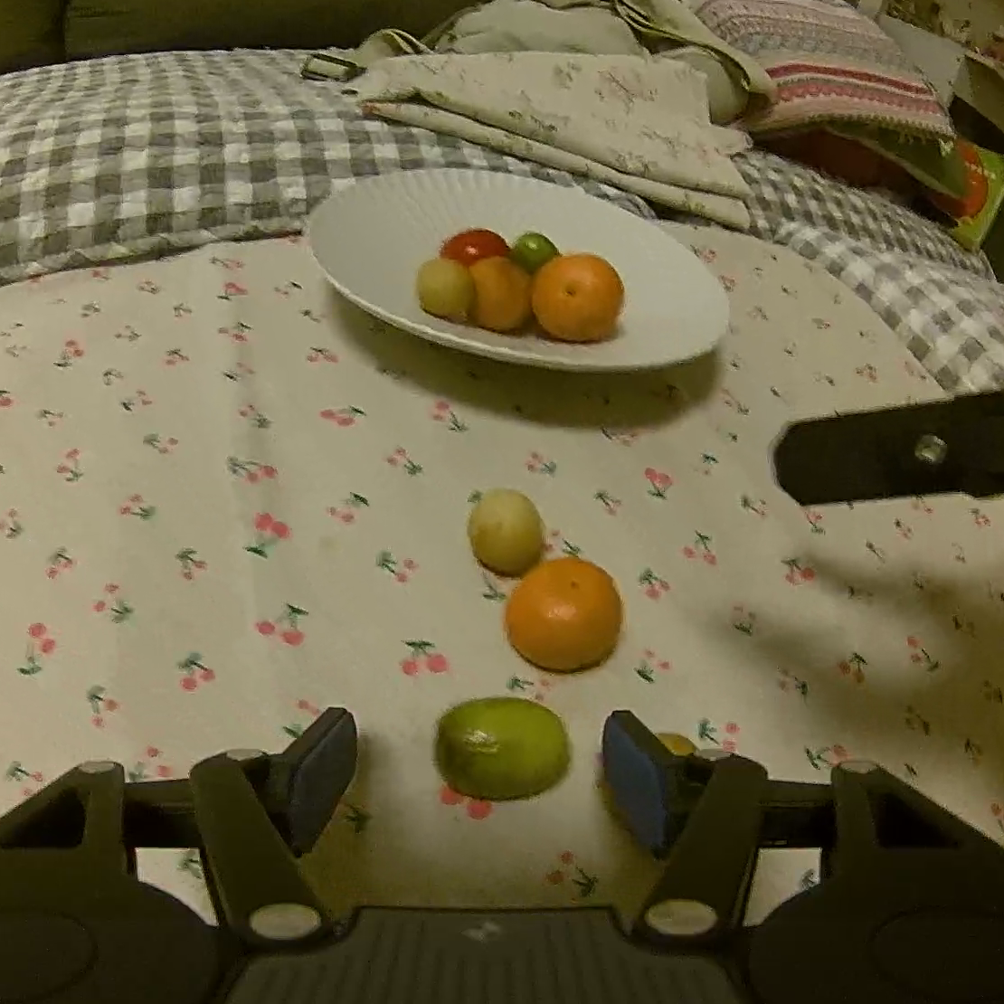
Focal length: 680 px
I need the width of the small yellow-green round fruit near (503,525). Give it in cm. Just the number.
2.5

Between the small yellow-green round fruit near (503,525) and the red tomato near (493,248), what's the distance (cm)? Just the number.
17.5

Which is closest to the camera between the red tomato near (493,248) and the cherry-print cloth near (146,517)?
cherry-print cloth

